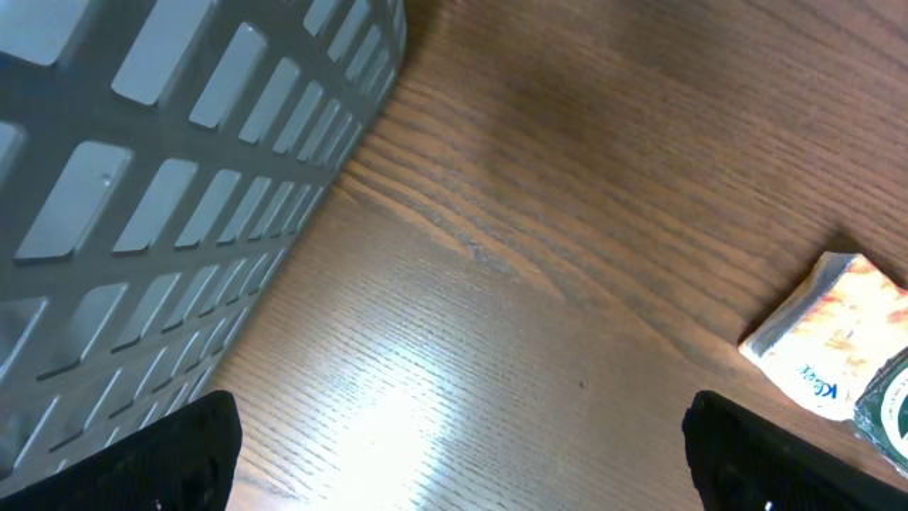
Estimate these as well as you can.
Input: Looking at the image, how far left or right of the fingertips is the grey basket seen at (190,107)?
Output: 66 millimetres to the left
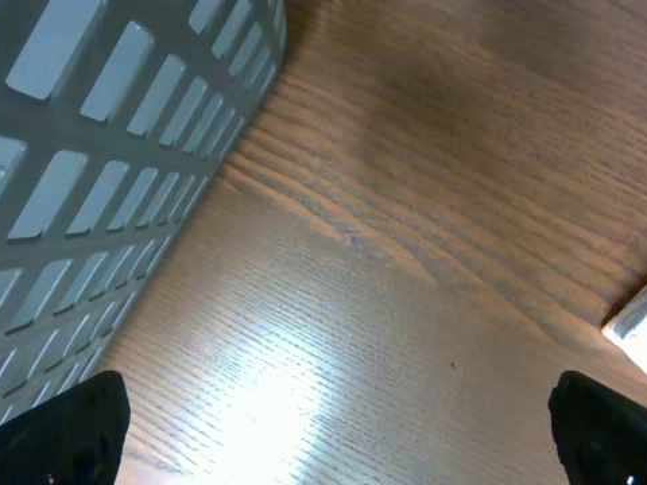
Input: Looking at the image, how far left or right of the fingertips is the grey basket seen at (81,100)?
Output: 66 millimetres to the left
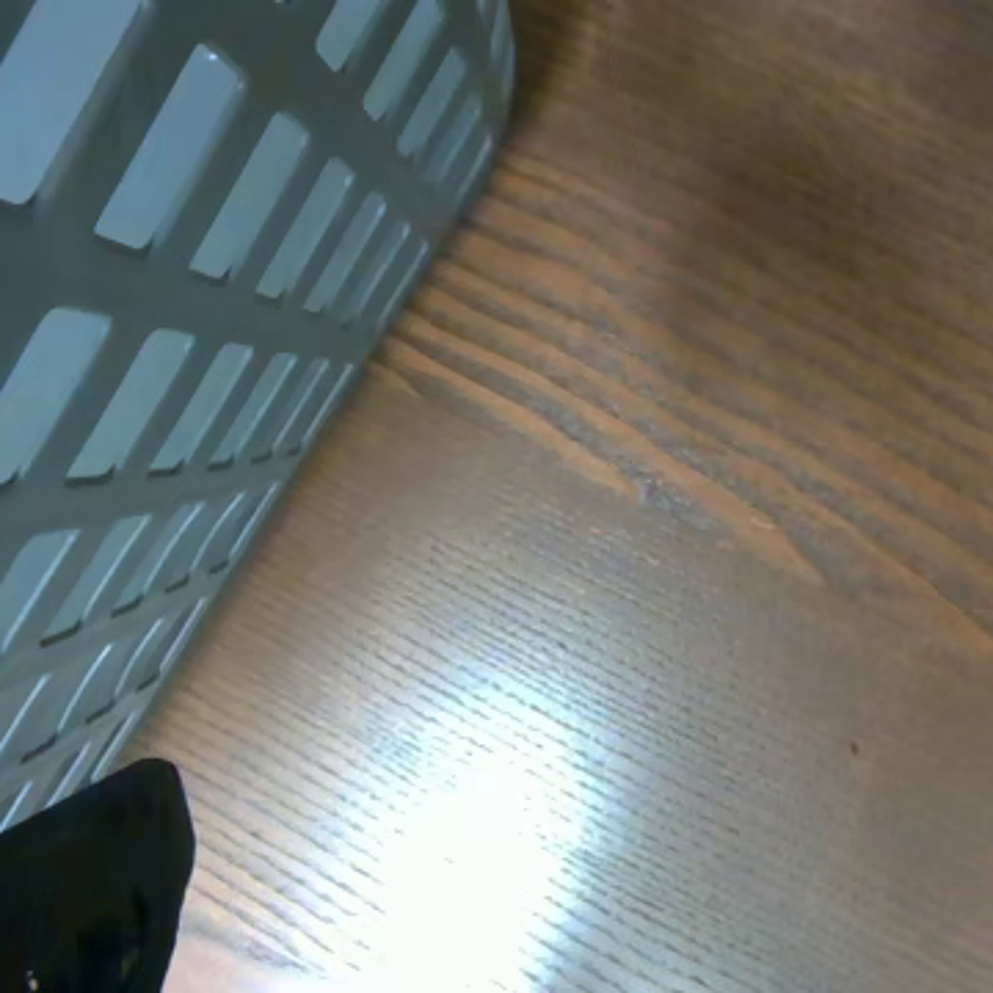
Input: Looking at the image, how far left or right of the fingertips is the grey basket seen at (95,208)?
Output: 59 millimetres to the left
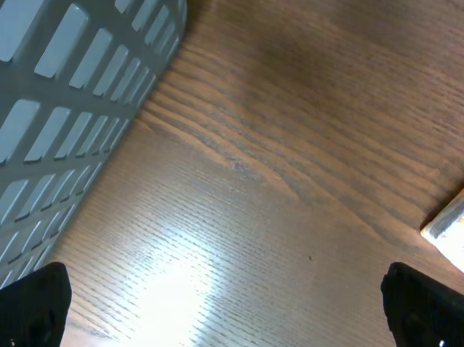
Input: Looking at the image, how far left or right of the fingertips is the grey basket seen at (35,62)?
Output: 66 millimetres to the left
